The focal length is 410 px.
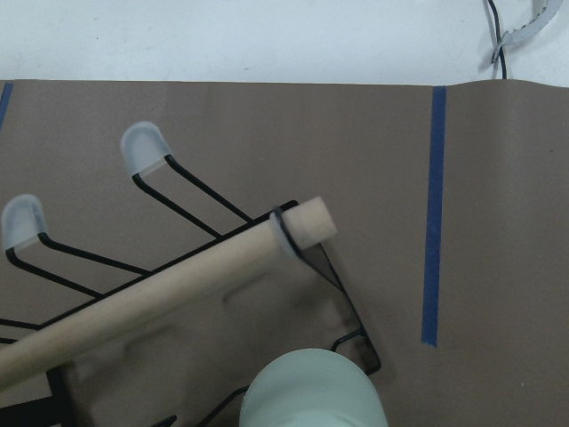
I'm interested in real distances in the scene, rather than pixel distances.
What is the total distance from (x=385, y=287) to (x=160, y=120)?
24.2 cm

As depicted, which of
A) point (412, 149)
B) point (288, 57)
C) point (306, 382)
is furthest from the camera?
point (288, 57)

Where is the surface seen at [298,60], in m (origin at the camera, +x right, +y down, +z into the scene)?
(0.012, -0.145, 0.388)

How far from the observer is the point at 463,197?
30.7 centimetres

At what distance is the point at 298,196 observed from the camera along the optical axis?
33.0cm

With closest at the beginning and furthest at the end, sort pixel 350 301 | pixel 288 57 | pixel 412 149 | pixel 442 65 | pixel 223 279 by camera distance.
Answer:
pixel 223 279 < pixel 350 301 < pixel 412 149 < pixel 442 65 < pixel 288 57

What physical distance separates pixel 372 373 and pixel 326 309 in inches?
2.12

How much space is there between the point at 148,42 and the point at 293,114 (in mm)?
207

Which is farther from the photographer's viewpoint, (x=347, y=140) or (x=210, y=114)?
(x=210, y=114)

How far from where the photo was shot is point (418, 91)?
335 mm

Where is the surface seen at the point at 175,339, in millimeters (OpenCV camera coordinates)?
(-85, 95, 320)

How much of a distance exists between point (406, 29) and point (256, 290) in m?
0.271

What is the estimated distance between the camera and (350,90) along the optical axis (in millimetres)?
346

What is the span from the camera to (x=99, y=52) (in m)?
0.450

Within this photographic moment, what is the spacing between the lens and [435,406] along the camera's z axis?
27.7cm

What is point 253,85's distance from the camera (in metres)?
0.365

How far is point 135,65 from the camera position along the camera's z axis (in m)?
0.430

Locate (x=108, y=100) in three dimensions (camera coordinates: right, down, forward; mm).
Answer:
(-166, -109, 389)

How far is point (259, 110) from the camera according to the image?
35.7 centimetres

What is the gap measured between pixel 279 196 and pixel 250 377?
13.9cm

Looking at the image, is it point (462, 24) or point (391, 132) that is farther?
point (462, 24)

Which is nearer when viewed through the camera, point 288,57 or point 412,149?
point 412,149

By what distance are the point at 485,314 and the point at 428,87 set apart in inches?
7.11
